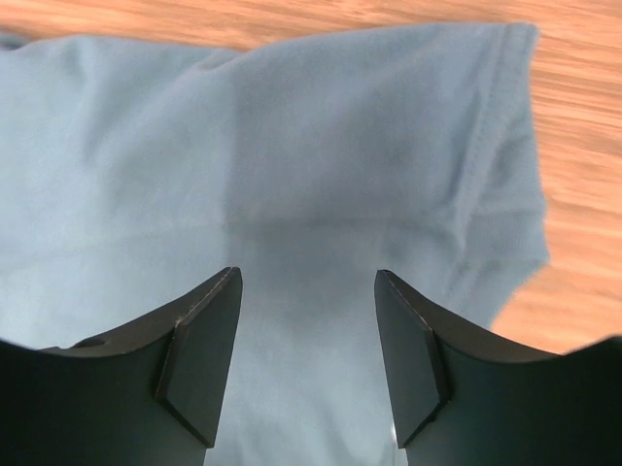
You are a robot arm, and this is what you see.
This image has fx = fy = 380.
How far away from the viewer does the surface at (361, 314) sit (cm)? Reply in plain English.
The surface at (361, 314) has a depth from the camera of 17 centimeters.
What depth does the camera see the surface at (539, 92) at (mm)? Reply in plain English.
Seen from the camera, the surface at (539, 92) lies at a depth of 152 millimeters.
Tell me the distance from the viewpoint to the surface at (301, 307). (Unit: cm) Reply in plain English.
The surface at (301, 307) is at a depth of 17 centimeters.
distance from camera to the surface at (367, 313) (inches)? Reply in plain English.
The camera sees the surface at (367, 313) at a depth of 7 inches.
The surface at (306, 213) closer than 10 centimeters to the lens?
No
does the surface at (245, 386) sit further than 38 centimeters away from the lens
No
